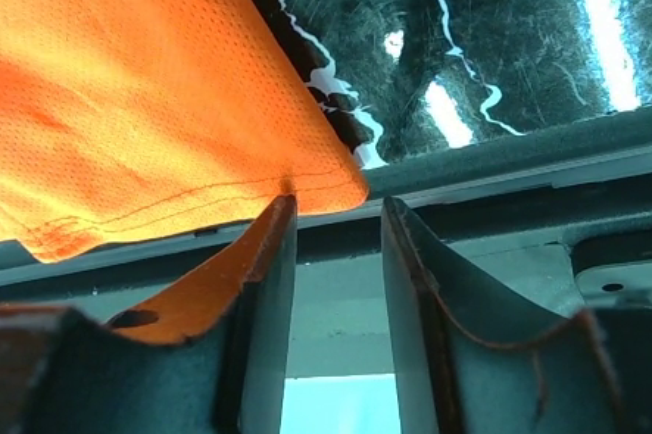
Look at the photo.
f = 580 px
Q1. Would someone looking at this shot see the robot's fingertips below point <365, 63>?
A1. Yes

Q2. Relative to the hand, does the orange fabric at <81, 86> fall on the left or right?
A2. Left

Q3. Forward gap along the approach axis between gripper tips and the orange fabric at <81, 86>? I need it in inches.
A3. 0.4 inches

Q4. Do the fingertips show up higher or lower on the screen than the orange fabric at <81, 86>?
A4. Lower

